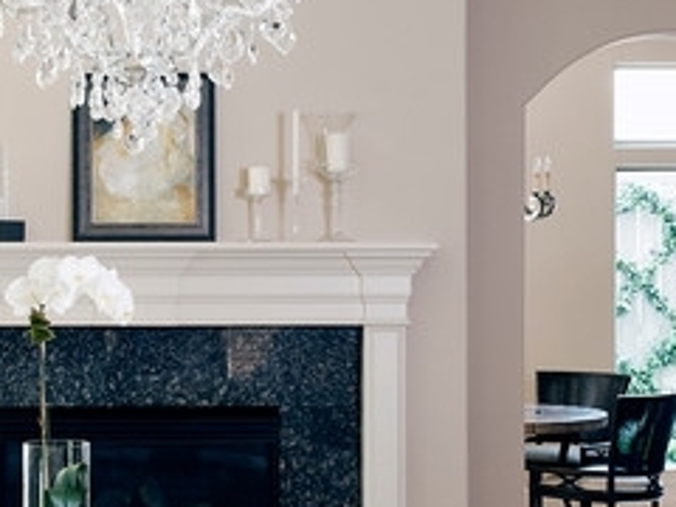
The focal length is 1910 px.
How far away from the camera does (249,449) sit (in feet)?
22.0

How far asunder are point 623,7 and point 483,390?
151 centimetres

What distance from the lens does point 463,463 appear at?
22.4 ft

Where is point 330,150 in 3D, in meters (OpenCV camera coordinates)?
(-0.03, -0.35, 6.62)

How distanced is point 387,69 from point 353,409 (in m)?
1.21

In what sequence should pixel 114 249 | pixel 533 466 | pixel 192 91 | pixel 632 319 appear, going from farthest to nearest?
1. pixel 632 319
2. pixel 533 466
3. pixel 114 249
4. pixel 192 91

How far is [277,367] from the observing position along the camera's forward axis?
670cm

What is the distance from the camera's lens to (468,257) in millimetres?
7134

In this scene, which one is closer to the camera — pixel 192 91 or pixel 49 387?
pixel 192 91

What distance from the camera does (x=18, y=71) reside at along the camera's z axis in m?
6.67

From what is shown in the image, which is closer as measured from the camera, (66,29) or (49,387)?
(66,29)

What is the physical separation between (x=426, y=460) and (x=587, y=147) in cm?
440

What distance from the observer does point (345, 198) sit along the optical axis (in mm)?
6778

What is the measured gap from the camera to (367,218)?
22.3 ft

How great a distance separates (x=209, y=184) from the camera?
22.0 ft

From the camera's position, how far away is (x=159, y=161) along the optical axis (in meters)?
6.69

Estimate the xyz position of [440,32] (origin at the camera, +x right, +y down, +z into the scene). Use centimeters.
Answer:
(36, -78, 681)

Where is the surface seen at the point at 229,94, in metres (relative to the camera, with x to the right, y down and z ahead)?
(-0.38, -0.56, 6.74)

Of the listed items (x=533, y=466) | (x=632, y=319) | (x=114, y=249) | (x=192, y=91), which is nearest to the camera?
(x=192, y=91)

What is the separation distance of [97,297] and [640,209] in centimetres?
685

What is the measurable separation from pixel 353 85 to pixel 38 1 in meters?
2.64

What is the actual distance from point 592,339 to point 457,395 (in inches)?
163

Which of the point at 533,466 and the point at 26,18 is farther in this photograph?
the point at 533,466
